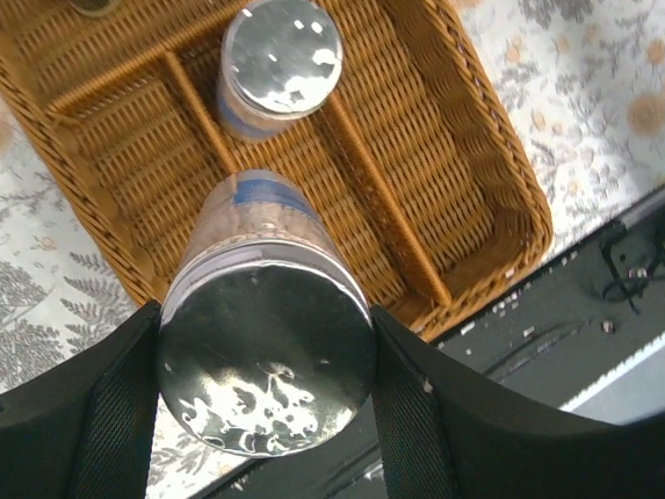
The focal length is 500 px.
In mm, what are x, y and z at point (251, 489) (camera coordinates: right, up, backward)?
(-70, -206, -423)

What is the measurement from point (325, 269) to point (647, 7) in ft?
1.64

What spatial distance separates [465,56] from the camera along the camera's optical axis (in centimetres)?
36.8

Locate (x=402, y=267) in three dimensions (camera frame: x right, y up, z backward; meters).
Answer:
(0.056, -0.015, -0.420)

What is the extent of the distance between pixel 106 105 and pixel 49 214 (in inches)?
3.74

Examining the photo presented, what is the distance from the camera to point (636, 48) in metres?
0.47

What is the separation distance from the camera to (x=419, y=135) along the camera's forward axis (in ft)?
1.38

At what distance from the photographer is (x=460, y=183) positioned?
43.3 centimetres

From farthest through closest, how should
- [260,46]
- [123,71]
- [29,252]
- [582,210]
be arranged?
[582,210] → [29,252] → [123,71] → [260,46]

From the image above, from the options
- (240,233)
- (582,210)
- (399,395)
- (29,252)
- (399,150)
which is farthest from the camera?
(582,210)

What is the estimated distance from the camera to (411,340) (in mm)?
113

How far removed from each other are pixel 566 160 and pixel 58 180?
42.0 centimetres

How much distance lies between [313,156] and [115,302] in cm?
19.7

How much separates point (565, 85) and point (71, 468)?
0.49 m

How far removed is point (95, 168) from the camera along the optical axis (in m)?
0.36

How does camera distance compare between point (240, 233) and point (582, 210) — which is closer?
point (240, 233)

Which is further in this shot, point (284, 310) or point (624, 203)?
point (624, 203)

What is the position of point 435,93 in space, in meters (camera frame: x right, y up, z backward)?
(0.082, 0.126, -0.411)

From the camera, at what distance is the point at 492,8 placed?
43.6 centimetres

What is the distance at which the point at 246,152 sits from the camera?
391 millimetres

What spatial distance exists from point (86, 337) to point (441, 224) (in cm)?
30.5

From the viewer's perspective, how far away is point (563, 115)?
46.3cm

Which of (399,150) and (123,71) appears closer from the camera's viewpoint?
(123,71)
